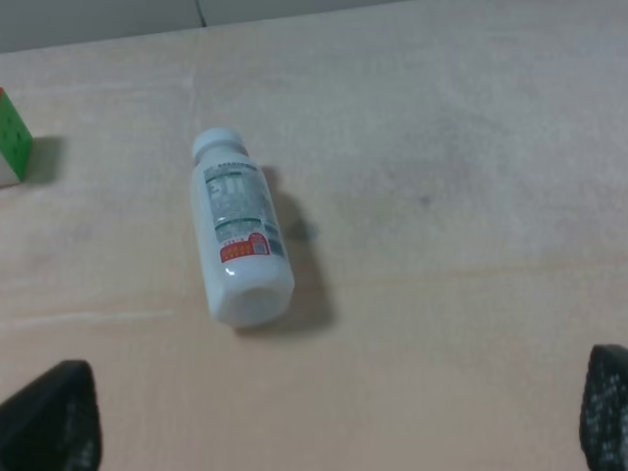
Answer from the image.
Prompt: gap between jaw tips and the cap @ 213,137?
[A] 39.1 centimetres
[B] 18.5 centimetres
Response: [A] 39.1 centimetres

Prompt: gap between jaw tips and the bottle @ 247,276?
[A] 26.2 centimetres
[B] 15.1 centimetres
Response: [A] 26.2 centimetres

